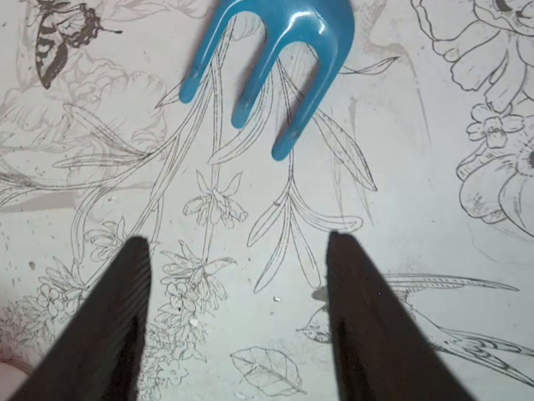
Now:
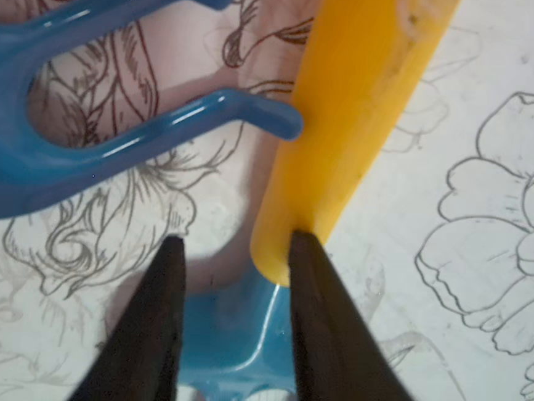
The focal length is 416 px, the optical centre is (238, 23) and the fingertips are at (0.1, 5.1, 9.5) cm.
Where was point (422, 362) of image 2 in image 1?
[401, 74]
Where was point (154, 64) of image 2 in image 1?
out of view
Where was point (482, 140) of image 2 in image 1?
out of view
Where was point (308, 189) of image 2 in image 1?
out of view
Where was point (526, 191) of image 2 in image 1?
out of view
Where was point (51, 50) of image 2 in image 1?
out of view
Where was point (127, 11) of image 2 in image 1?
out of view
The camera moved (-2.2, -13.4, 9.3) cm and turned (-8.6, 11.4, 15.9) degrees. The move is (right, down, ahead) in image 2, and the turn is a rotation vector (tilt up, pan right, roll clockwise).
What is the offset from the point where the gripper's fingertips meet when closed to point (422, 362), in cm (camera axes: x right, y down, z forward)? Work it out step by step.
Same point in image 1: (401, 74)
Lens distortion: small
Corrected for the turn = (401, 74) rotated by (8.6, -11.4, -15.9) degrees = (311, -22)
Shift in y = -22 - 362 = -384 px
Pixels from centre = -22 - 23 = -45 px
Depth = (focal length * move down - pixels from centre * move ahead) / shift = (416 * (-13.4) - (-45) * 9.3) / (-384) = (-5574.4 - (-418.5)) / (-384) = -5155.9 / (-384) = 13.4 cm
Right of the camera ≈ 5.9 cm
Down from the camera ≈ 10.2 cm
From the fingertips = (right, down, depth) - fingertips = (5.9, 10.2, 13.4) - (0.1, 5.1, 9.5) = (5.8, 5.1, 3.9) cm
Would the fingertips close on that exact spot? no
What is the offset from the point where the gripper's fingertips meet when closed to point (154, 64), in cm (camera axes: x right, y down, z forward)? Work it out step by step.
Same point in image 1: out of view, so can't triangulate
Estimated depth ≈ 10.0 cm
Right of the camera = (x - centre x) * depth / focal length = (154 - 238) * 10.0 / 416 = -2.0 cm
Down from the camera = (y - centre y) * depth / focal length = (64 - 23) * 10.0 / 416 = 1.0 cm
From the fingertips = (right, down, depth) - fingertips = (-2.0, 1.0, 10.0) - (0.1, 5.1, 9.5) = (-2.1, -4.1, 0.5) cm
Would the fingertips close on that exact spot? no
